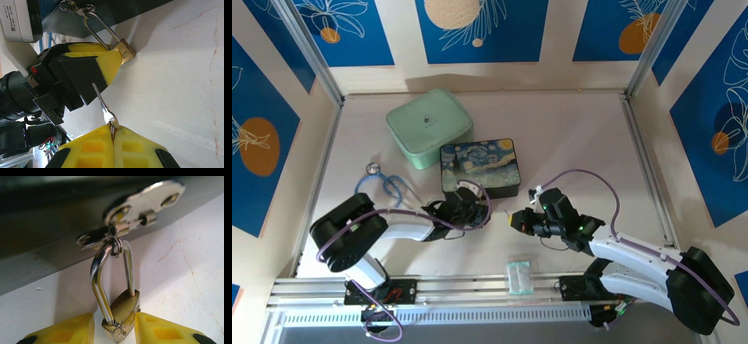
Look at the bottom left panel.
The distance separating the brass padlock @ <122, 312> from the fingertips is 0.014 meters.
